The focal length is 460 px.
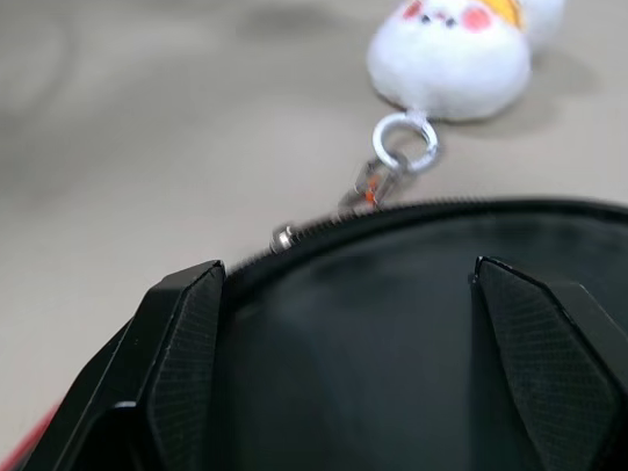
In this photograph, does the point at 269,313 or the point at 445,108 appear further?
the point at 445,108

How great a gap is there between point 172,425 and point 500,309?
65mm

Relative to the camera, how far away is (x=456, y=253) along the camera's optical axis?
10.8cm

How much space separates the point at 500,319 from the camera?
0.301 feet

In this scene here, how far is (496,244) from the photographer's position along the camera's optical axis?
0.109 m

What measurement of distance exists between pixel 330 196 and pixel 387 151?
26 mm

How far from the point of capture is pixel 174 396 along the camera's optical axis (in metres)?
0.066

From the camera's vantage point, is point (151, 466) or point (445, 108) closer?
point (151, 466)

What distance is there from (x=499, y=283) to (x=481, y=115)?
7.7cm

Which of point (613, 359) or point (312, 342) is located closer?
point (613, 359)

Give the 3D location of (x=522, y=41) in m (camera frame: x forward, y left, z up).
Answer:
(0.146, -0.066, 0.062)

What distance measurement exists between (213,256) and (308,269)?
3.0 cm

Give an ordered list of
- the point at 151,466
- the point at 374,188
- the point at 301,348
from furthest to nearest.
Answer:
the point at 374,188
the point at 301,348
the point at 151,466

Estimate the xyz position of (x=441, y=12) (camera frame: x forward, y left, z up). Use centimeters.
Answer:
(14.3, -4.0, 7.0)

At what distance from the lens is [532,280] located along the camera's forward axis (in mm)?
82

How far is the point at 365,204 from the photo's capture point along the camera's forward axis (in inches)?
5.26

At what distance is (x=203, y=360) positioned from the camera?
0.079 m

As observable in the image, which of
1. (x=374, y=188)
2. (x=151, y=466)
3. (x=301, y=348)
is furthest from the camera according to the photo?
(x=374, y=188)

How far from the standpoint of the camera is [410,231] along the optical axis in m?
0.110

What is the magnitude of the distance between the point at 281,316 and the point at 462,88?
9.4 cm

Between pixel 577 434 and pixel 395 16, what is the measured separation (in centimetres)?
13.4

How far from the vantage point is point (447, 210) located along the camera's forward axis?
112 mm

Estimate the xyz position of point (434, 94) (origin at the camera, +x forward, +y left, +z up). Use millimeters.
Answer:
(146, -38, 45)
